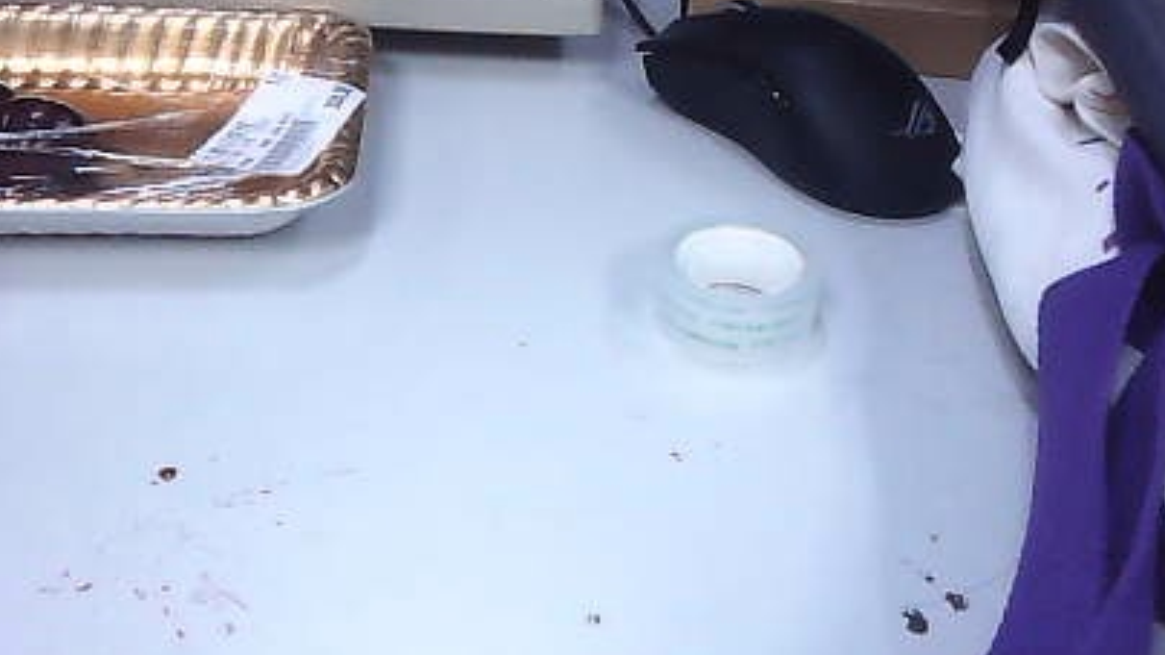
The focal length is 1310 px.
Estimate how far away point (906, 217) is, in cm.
42.4
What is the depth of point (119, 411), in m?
0.32
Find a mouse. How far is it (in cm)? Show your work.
Position in the image: (780, 79)
Endpoints: (768, 167), (857, 29)
Span in pixels = √((857 − 768)² + (167 − 29)²) = 164 px
True span ≈ 5.6 cm
Depth = focal length × true span ÷ span in pixels = 1310 × 5.6 ÷ 164 = 44.7 cm
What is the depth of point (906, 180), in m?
0.42
